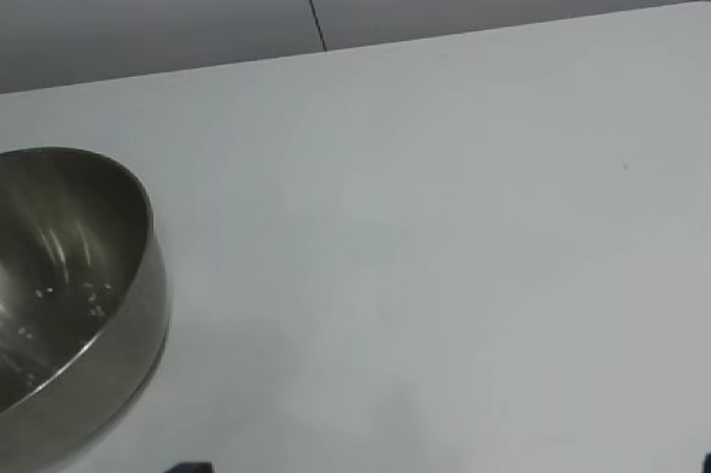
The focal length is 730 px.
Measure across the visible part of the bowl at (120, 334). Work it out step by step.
True size ≈ 18.6 cm
Edge pixels: (76, 149), (76, 450)
Size in the image = 450 − 149 = 301 px
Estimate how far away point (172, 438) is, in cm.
40.9
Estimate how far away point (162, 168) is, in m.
0.567
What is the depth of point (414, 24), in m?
0.659
